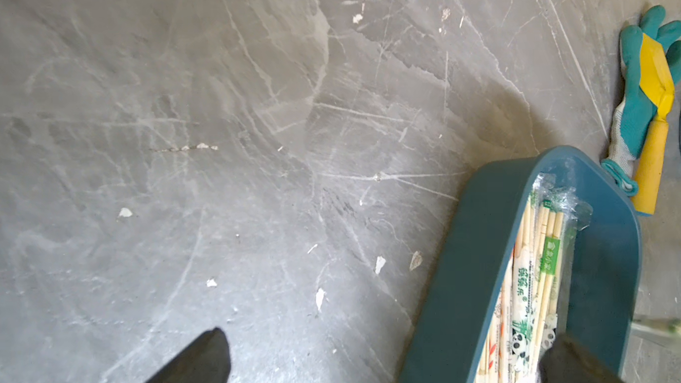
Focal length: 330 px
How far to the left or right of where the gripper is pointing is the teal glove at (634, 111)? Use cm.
29 centimeters to the right.

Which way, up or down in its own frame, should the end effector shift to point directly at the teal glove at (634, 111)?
Down.

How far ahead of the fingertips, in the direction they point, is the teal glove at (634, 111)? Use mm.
About 291 millimeters.

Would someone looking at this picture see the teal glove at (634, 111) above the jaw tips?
Yes.

